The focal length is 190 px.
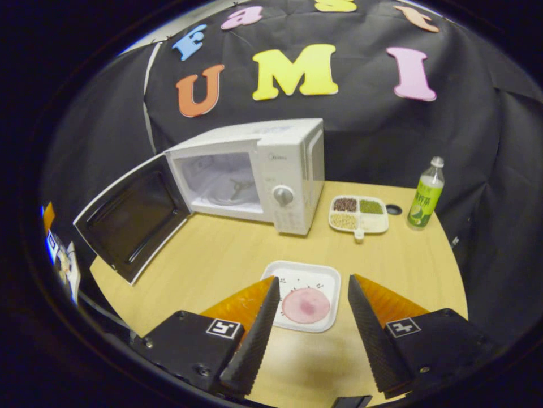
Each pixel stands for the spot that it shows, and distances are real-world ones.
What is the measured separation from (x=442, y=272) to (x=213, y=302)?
481mm

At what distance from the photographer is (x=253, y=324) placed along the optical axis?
78 mm

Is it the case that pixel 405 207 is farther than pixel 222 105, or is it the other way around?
pixel 222 105

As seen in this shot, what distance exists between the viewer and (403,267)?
272mm

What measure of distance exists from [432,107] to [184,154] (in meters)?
0.83

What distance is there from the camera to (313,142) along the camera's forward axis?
1.190 feet

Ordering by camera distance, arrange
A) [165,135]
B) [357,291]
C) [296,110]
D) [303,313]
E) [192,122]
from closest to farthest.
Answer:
[357,291], [303,313], [296,110], [192,122], [165,135]

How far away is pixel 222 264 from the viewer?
385 millimetres

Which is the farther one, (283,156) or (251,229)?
(251,229)

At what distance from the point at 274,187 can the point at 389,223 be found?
1.029ft

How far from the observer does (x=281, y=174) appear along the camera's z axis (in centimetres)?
32.1

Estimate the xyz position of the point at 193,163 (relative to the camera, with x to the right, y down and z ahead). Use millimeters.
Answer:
(-253, -143, 526)

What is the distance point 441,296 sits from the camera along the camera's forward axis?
17.9 centimetres

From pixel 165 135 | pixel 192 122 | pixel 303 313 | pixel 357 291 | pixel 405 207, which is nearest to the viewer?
pixel 357 291

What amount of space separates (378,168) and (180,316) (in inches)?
29.36

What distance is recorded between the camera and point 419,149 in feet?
1.58

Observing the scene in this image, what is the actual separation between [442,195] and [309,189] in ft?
2.19

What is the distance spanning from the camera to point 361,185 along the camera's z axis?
0.57m

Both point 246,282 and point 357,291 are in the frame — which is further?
point 246,282

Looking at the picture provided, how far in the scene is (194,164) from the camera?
529 mm

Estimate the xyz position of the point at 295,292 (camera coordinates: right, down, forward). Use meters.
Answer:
(0.036, 0.180, 0.290)

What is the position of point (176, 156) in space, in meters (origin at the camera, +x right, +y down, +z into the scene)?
(-0.268, -0.144, 0.432)

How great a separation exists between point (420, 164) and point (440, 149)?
12.0 cm
